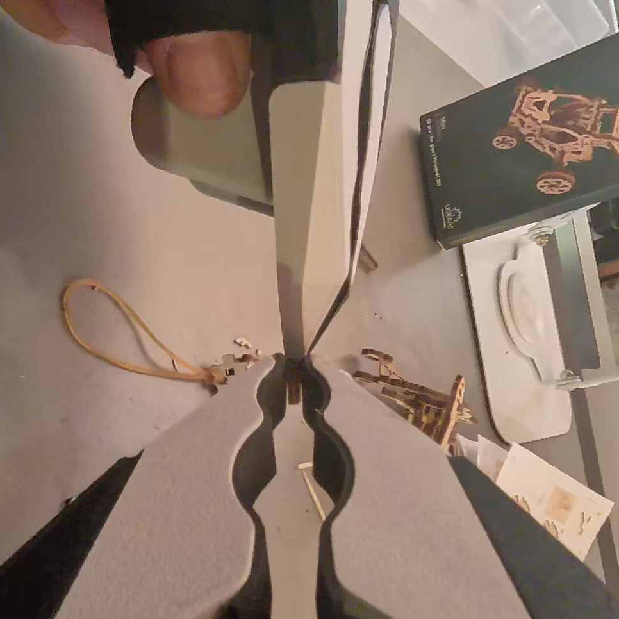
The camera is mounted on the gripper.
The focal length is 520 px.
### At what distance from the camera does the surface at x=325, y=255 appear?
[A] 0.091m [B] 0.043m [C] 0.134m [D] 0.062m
C

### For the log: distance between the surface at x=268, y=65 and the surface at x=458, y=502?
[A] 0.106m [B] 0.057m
A

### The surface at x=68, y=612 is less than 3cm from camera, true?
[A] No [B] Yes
A

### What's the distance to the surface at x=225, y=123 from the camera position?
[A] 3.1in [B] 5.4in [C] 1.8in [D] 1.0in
B

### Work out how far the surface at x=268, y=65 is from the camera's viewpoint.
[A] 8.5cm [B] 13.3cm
B

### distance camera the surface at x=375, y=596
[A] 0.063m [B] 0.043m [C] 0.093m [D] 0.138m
A

